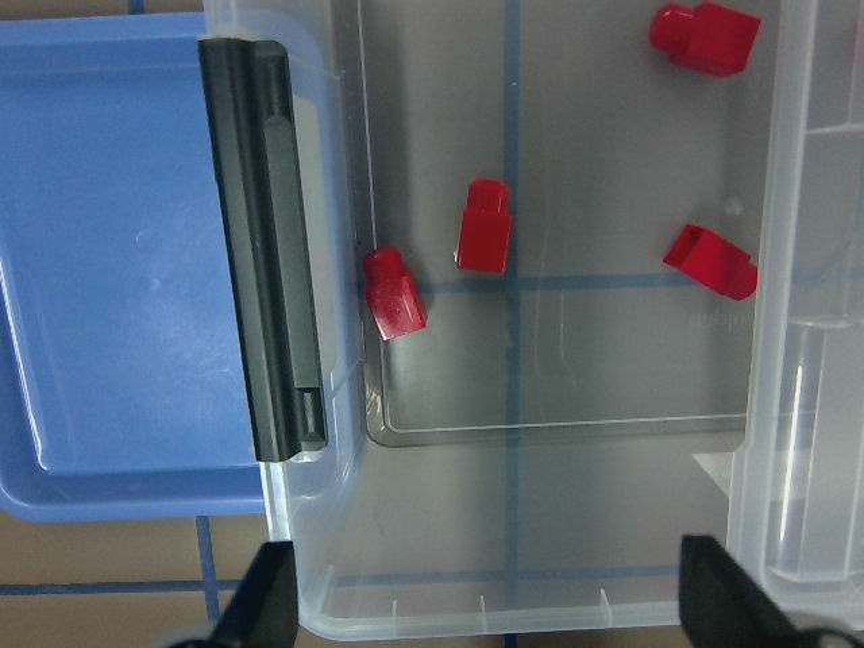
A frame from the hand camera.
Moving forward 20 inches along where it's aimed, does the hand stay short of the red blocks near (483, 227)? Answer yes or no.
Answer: No
